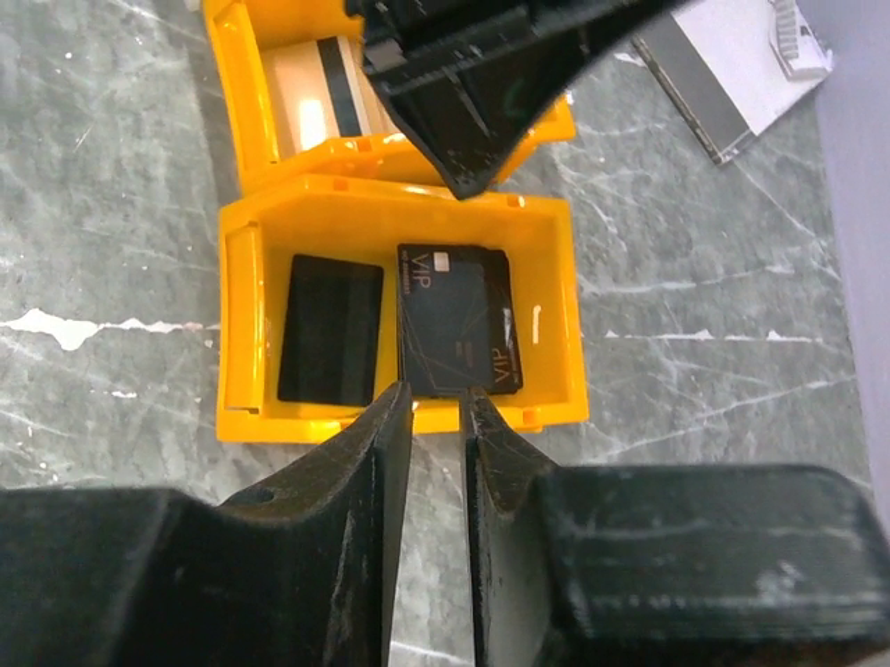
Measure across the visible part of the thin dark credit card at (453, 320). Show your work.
Real span ≈ 7.0 cm
Endpoints: (399, 321), (513, 319)
Apparent span = √((513 - 399)² + (321 - 319)²) = 114 px
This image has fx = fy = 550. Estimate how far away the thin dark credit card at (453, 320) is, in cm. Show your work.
Depth = focal length · real span / apparent span = 550 · 7.0 / 114 = 33.8 cm
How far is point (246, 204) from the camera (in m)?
0.269
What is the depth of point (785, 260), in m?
0.458
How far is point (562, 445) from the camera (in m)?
0.360
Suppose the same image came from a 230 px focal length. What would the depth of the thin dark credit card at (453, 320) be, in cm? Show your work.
Depth = focal length · real span / apparent span = 230 · 7.0 / 114 = 14.1 cm
